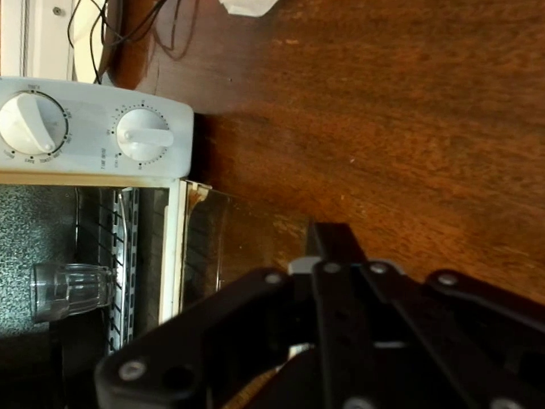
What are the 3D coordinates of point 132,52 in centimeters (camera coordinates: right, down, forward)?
(-18.0, -19.5, 52.9)

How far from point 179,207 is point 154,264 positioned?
0.296ft

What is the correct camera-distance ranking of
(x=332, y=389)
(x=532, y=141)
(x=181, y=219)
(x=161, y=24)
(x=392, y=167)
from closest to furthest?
1. (x=332, y=389)
2. (x=532, y=141)
3. (x=392, y=167)
4. (x=181, y=219)
5. (x=161, y=24)

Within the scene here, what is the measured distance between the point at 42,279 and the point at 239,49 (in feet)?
0.812

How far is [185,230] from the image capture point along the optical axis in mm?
333

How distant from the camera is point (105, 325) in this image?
1.308ft

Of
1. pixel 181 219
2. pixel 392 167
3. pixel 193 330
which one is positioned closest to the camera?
pixel 193 330

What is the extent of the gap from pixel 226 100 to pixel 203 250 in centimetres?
12.6

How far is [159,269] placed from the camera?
1.267ft

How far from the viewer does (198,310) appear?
105 millimetres

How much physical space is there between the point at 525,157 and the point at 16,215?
19.72 inches

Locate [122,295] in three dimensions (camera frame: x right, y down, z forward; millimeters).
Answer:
(-149, 91, 408)

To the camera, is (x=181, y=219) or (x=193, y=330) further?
(x=181, y=219)

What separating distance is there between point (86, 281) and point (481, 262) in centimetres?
30.9

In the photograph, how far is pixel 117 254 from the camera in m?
0.418

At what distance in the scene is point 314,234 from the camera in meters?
0.159

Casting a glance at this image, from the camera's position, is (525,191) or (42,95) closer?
(525,191)

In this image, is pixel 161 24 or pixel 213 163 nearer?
pixel 213 163

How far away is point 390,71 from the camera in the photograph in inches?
8.23

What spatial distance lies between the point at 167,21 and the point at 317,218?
30.9 cm

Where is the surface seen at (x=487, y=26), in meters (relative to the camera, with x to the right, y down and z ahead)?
(0.086, -0.071, 0.171)

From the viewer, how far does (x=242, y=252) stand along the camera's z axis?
0.309m

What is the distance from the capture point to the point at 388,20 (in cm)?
21.0
